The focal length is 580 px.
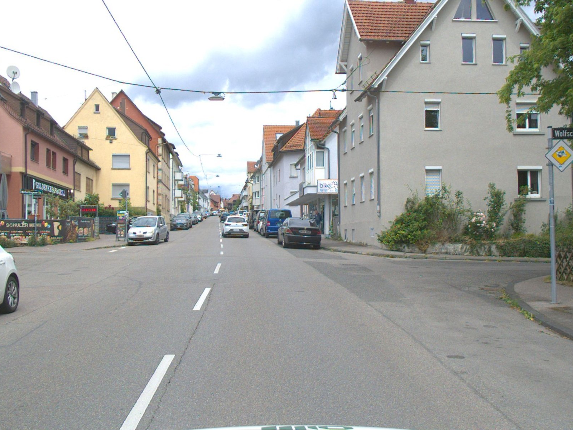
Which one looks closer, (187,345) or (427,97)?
(187,345)

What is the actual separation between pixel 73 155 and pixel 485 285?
4109 centimetres

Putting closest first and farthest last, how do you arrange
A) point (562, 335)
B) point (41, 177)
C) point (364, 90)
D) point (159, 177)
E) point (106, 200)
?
1. point (562, 335)
2. point (364, 90)
3. point (41, 177)
4. point (106, 200)
5. point (159, 177)

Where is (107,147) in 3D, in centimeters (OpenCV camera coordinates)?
(-1821, -656, 5855)

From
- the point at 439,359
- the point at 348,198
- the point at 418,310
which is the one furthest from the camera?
the point at 348,198

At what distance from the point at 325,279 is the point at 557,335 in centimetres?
696

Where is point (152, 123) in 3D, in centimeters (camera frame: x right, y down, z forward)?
(-1833, -1195, 7853)

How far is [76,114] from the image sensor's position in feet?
191

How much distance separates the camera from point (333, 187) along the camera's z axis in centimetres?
4075

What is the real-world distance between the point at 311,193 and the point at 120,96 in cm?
4235

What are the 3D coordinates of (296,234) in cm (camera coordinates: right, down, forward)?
(47, 92, 2844)

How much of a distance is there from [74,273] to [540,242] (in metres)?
19.3

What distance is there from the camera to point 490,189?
86.1 ft

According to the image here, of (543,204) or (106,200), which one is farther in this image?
(106,200)

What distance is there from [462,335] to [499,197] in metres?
19.4

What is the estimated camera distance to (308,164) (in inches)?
1741

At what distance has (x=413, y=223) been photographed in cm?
2579

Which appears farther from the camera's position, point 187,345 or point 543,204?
point 543,204

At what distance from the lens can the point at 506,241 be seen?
25.6 meters

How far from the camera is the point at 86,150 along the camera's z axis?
179 feet

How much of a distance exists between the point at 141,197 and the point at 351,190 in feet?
105

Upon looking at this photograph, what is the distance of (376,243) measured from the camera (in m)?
27.4

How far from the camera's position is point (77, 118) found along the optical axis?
58.3 m
